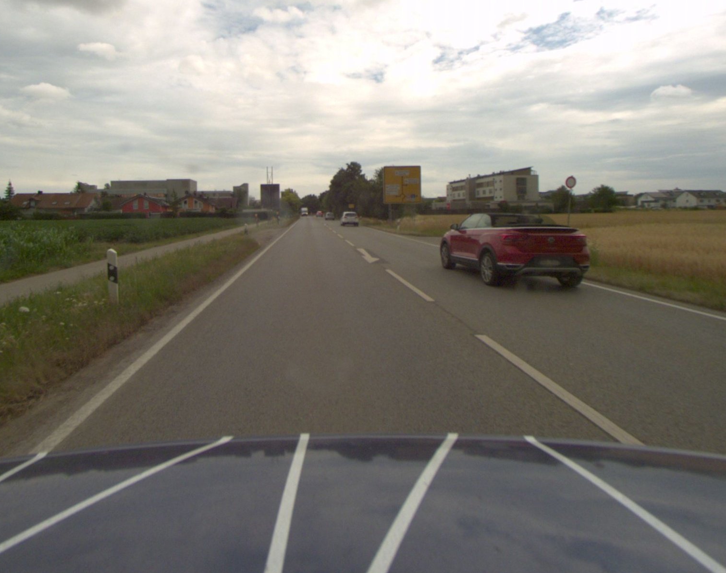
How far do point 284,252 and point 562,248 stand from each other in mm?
12208

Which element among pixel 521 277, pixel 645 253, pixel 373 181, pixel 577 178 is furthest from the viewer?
pixel 373 181

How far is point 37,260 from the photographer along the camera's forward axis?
44.7 ft

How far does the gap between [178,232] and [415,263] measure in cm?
2278

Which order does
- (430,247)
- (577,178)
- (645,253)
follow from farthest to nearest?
(577,178), (430,247), (645,253)

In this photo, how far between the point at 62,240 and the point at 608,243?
18.4 meters

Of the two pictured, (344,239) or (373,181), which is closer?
(344,239)

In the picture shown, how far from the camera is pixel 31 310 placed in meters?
6.33

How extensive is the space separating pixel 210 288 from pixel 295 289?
188 centimetres

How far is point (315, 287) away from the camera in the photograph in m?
9.60

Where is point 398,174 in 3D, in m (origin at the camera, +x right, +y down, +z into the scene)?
(3.11, -10.46, 40.66)

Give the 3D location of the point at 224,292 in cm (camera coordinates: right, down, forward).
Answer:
(-295, 12, 900)

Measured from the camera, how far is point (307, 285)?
9827mm

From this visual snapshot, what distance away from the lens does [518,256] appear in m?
7.81

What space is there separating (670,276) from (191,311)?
1045 cm

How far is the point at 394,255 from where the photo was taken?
1638cm

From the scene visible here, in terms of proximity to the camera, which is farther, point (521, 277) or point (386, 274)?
point (386, 274)

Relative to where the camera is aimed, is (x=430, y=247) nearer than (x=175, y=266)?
No

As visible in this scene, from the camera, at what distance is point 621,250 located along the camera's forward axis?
694cm

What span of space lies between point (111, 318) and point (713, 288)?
10350 millimetres

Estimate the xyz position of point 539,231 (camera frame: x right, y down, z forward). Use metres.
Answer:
(3.10, -1.03, 8.30)

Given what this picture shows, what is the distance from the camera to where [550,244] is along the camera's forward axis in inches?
282

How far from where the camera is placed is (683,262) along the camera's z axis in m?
10.7
